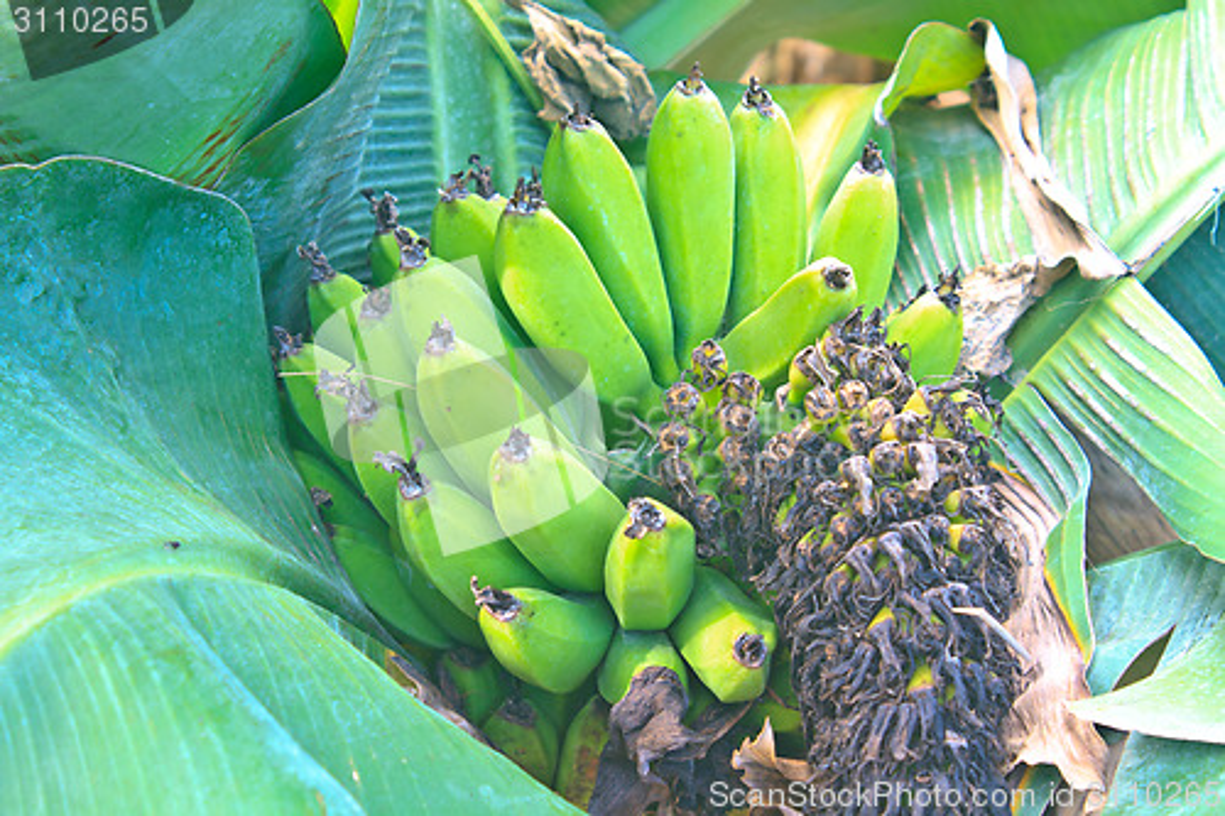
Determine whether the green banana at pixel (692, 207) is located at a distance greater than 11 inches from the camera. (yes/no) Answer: Yes
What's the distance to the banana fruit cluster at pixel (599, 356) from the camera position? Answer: 50.4 centimeters
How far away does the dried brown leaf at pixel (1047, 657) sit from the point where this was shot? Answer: 48.4 centimeters
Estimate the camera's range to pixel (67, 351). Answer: 44.8 centimeters
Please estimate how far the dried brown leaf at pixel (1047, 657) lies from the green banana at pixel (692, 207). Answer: 22.5 centimeters
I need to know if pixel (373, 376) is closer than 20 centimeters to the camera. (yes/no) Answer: No
